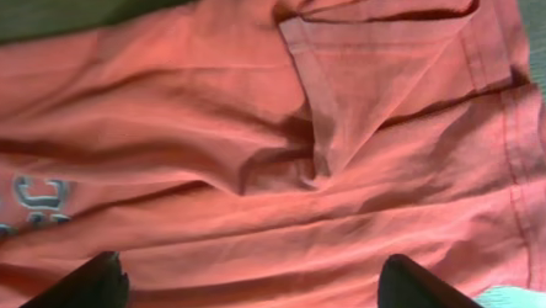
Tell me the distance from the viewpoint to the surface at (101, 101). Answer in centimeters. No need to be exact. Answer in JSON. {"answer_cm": 27}
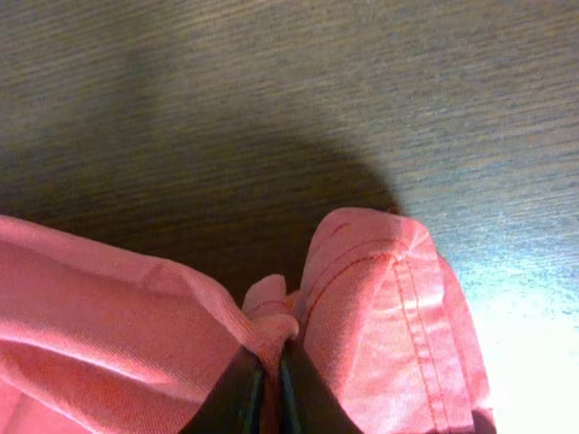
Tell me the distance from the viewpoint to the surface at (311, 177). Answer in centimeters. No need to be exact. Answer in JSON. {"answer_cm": 19}
